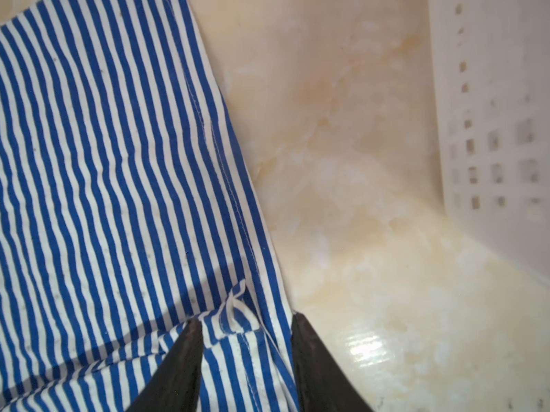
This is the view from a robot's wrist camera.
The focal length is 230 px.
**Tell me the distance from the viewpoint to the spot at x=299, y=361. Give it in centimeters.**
8.6 centimeters

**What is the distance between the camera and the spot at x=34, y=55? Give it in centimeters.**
12.5 centimeters

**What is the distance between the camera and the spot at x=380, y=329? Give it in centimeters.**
14.2 centimeters

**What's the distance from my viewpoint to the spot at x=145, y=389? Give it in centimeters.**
5.9 centimeters

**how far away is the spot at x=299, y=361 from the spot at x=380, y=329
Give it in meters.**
0.077 meters

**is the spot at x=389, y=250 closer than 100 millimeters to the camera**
no

